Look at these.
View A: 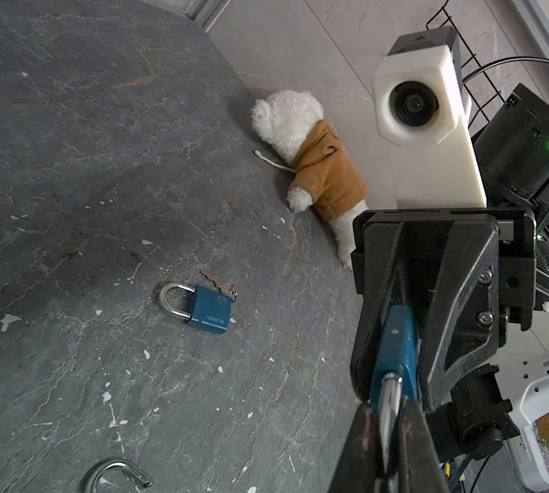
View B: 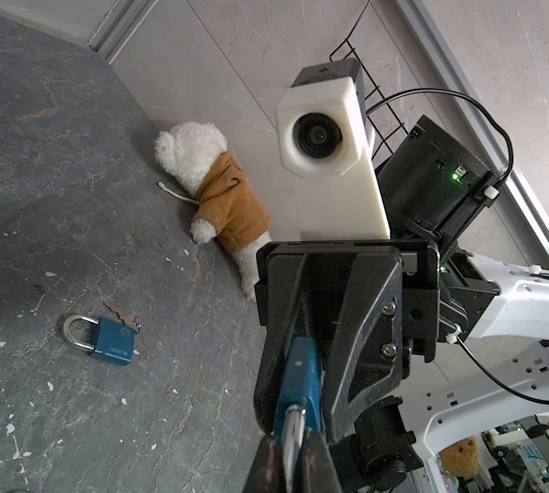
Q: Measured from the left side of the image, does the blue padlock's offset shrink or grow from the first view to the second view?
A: Shrink
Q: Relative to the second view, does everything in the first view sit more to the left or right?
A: Right
